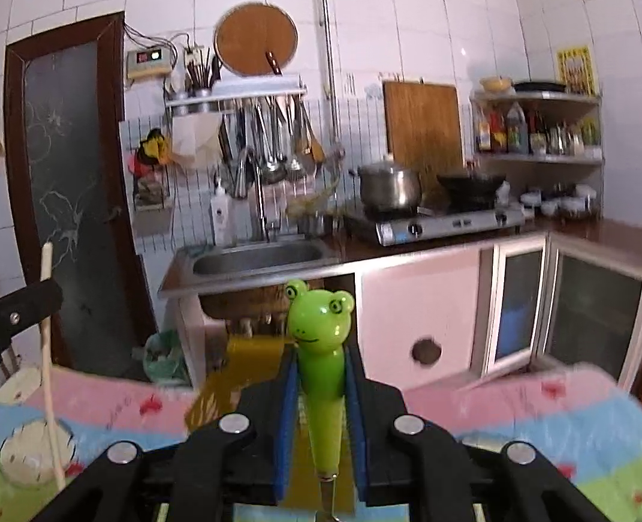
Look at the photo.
> What's the depth of the spot at (238, 273) in this frame? Use feet.
3.7 feet
> Quick check: how far is the spot at (113, 191) from the spot at (97, 150)? Use feet.
0.7 feet
> Length of the straight line joining the spot at (30, 134) and the spot at (133, 57)? Use feet.
2.0 feet
> Checking: how far is the spot at (97, 150) from my camera right now? Use feet.
4.4 feet
> How far is the spot at (133, 57) from me, looking through this camera? Use feet.
4.1 feet
